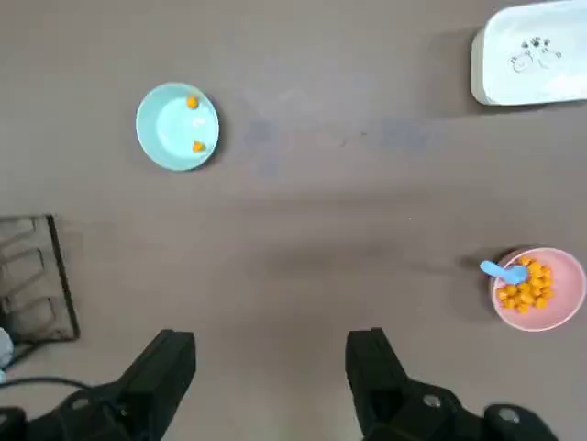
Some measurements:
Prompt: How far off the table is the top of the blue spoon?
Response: Roughly 83 millimetres

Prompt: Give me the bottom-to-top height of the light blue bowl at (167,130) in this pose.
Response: Roughly 36 millimetres

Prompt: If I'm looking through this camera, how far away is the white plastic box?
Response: Roughly 449 millimetres

